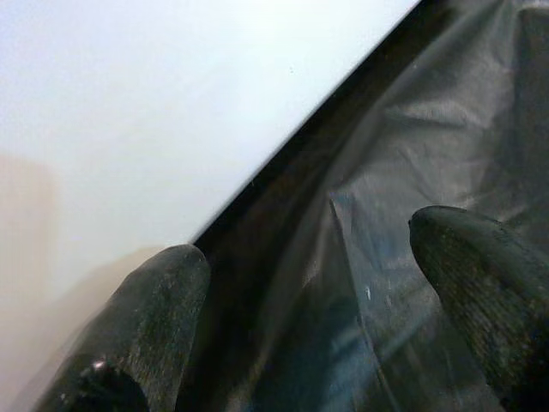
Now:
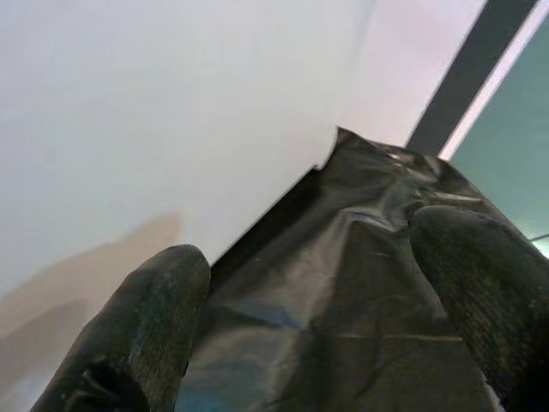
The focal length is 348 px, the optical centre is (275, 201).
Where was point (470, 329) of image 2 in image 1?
on the gripper
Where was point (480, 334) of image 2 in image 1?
on the gripper
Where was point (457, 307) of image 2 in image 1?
on the gripper
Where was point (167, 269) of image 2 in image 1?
on the gripper
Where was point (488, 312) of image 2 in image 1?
on the gripper
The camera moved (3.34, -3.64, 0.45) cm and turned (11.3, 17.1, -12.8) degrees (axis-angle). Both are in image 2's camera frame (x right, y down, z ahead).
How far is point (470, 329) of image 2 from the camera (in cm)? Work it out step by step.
In image 1: it moves with the camera, so can't triangulate
Estimated depth ≈ 7.2 cm
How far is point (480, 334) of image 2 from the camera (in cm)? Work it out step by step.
In image 1: it moves with the camera, so can't triangulate
Estimated depth ≈ 6.9 cm
